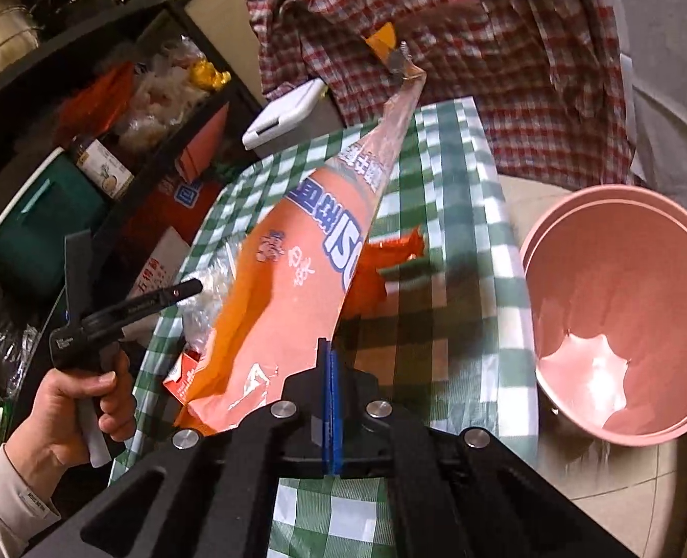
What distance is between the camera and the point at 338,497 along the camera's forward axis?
17.5 centimetres

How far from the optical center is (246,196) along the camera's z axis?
0.512 metres

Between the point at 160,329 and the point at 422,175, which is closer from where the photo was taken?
the point at 422,175

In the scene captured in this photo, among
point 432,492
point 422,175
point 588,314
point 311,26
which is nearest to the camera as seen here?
point 432,492

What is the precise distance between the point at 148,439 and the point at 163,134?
2.129ft

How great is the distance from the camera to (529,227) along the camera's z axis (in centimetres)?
57.0

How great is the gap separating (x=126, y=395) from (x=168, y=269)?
386 millimetres

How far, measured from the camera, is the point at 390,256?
22.7 centimetres

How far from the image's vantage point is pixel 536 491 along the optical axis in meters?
0.048

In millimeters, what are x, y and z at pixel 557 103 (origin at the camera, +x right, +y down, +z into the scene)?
(414, -330, 425)

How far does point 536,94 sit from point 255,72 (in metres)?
0.716

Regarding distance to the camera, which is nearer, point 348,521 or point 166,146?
point 348,521

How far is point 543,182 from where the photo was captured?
0.597 metres

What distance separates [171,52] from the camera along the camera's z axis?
63.0cm

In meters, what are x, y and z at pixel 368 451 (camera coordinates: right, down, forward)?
(0.006, 0.043, 0.070)

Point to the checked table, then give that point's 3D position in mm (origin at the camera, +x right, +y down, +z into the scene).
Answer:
[498, 305], at (109, 19, 200)

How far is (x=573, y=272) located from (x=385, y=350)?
269 millimetres

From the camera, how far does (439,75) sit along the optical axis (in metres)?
0.580
